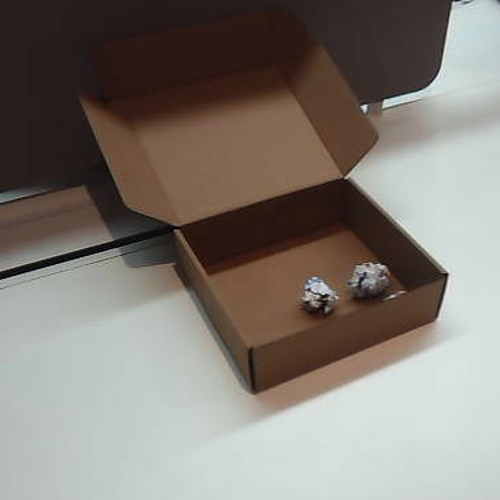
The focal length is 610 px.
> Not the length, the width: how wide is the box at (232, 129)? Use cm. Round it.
24
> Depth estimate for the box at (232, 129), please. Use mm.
688
